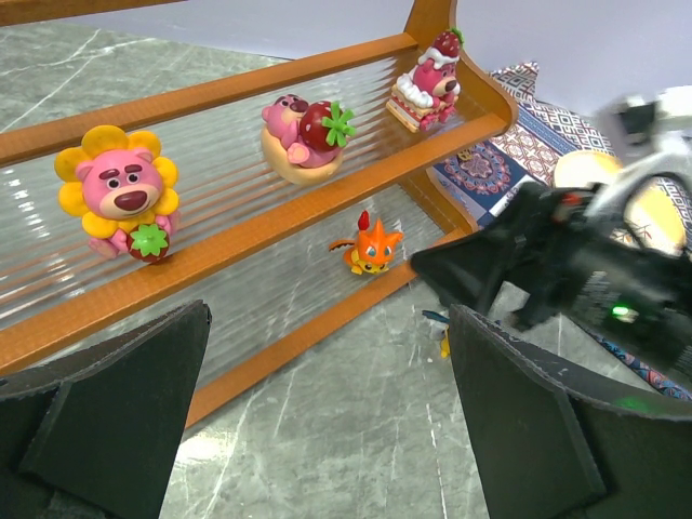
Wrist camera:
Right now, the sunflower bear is 13.0 centimetres from the gripper tips.
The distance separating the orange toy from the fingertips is 23.1 centimetres.
